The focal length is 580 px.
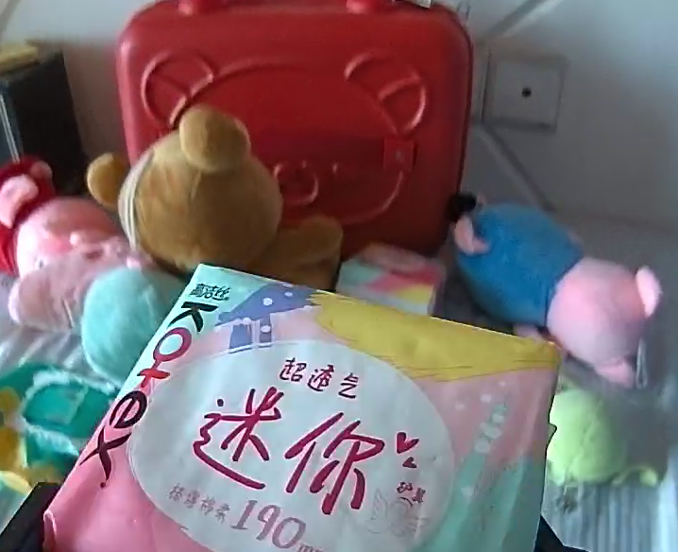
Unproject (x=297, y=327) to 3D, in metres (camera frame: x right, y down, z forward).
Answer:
(-0.007, 0.009, 0.100)

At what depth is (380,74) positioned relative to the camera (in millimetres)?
415

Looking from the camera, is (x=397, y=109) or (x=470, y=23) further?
(x=470, y=23)

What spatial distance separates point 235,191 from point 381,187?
0.151 m

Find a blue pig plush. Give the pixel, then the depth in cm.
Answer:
[537,271], 42.8 cm

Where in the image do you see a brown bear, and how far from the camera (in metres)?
(195, 196), 0.344 metres

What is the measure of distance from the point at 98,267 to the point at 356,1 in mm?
278

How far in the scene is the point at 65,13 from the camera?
568 millimetres

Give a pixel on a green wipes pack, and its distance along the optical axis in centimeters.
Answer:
(25, 422), 34.8 centimeters

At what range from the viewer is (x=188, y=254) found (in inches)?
14.51

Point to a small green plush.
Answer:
(594, 441)

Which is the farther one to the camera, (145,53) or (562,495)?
(145,53)

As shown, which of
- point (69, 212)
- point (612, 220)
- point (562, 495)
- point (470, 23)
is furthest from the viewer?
point (612, 220)

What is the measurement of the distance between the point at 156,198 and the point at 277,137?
0.131 meters

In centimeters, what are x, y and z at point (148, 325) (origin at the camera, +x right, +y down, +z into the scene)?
(-11.5, 2.9, 34.0)

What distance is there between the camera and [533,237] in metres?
0.438

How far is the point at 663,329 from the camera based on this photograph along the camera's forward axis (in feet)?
1.548

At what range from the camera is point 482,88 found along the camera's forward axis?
1.863 feet

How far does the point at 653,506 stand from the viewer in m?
0.334

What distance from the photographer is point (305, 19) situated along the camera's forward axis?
40.7 centimetres

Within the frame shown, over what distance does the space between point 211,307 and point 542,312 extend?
380 mm
